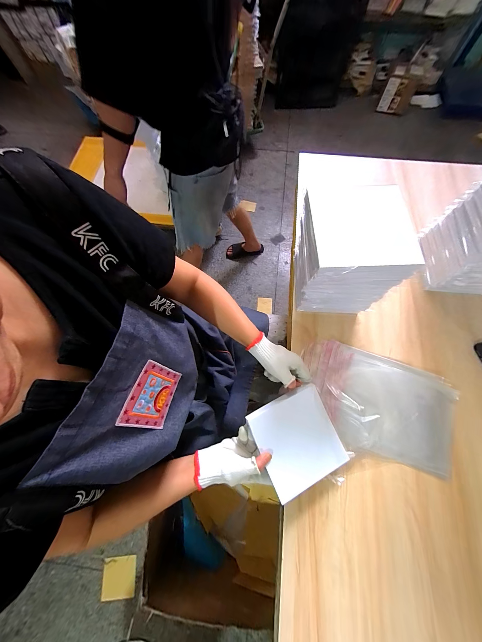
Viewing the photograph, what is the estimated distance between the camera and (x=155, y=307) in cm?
28.6

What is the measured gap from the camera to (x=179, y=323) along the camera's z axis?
1.142 feet

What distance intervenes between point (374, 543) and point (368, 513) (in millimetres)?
44

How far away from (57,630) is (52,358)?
157.3cm

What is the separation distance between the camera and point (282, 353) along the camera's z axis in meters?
0.431

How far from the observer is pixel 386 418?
1.480 feet

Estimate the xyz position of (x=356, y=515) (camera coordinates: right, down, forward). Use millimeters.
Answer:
(217, 366, 401)

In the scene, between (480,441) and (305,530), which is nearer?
(305,530)

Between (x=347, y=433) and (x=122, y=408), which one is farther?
(x=347, y=433)

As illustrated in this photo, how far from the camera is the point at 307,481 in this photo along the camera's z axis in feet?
1.233

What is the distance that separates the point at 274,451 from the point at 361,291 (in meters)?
0.332

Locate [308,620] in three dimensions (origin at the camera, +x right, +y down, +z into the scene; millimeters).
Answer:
(112, 503, 357)

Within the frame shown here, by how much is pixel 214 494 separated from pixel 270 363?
89.0 cm

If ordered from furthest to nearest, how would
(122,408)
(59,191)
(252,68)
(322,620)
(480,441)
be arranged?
(252,68) → (480,441) → (322,620) → (122,408) → (59,191)

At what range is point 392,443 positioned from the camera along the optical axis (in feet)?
1.437

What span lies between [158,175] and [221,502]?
5.999 ft

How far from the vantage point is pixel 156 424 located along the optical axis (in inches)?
11.73

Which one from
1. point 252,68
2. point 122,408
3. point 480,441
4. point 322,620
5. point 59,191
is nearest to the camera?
point 59,191

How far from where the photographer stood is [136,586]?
0.910 meters

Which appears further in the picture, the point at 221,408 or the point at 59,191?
the point at 221,408

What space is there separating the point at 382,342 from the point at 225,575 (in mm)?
906

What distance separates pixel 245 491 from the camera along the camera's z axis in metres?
0.883

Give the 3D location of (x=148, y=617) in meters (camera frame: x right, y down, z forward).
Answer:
(-0.390, 1.255, 0.900)
